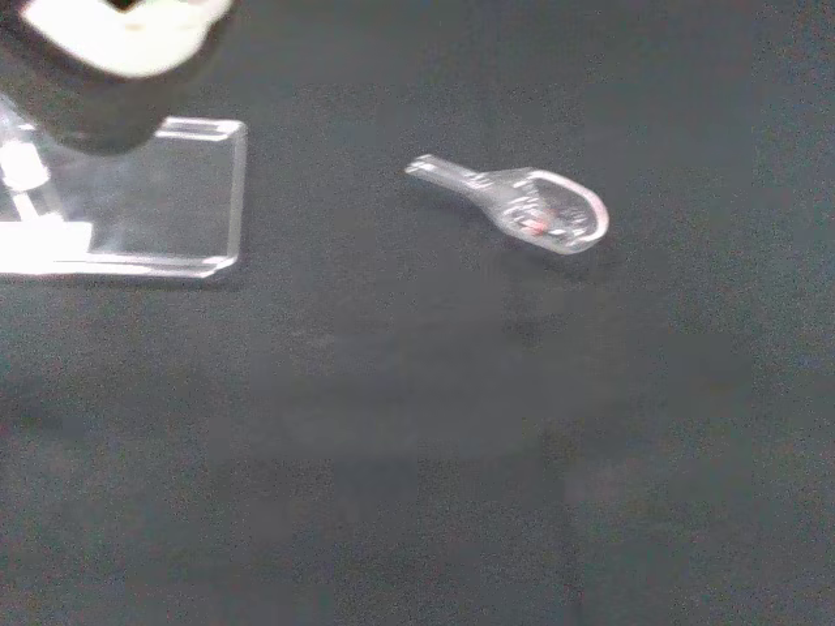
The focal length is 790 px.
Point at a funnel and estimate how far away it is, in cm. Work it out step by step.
Position in the image: (526, 204)
Edges: (414, 159), (606, 233)
Apparent span = √((606 − 414)² + (233 − 159)²) = 206 px
Actual span ≈ 11.3 cm
Distance from the camera = focal length × actual span / apparent span = 790 × 11.3 / 206 = 43.3 cm
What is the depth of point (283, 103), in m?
0.46
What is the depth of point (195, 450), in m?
0.34
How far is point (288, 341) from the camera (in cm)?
37.4
